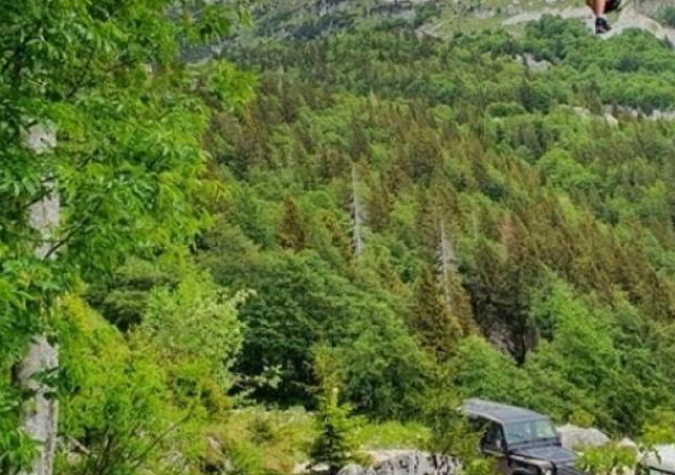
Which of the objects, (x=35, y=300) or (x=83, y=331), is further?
(x=83, y=331)

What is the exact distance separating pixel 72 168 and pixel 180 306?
49.6 ft

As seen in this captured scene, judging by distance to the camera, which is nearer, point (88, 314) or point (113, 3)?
point (113, 3)

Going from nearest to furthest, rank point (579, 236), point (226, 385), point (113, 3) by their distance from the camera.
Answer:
1. point (113, 3)
2. point (226, 385)
3. point (579, 236)

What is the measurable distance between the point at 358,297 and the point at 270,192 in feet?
103

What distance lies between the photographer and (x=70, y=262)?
4.90m

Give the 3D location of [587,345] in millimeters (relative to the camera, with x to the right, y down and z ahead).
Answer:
(12242, 5275, 37437)

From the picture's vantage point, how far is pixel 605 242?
219 feet

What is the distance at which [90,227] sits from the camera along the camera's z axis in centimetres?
491

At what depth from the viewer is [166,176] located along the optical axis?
5.12m

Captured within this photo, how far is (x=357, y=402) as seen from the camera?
3080 centimetres

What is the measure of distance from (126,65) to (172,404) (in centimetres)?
709

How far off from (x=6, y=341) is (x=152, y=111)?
6.82 feet

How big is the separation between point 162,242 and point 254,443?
9.91 metres

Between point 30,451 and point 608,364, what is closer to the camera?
point 30,451

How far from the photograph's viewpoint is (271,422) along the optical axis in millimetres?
16561

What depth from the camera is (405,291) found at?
45079 millimetres

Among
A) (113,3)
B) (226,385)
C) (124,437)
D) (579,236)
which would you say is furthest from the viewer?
(579,236)

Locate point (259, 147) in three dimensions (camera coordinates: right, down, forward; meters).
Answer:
(-7.08, -8.66, 76.37)

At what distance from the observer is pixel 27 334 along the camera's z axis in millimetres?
4760

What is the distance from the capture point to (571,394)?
3520cm

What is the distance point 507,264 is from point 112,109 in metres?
49.8

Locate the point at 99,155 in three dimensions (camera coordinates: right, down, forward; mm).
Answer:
(-1457, -535, 5248)
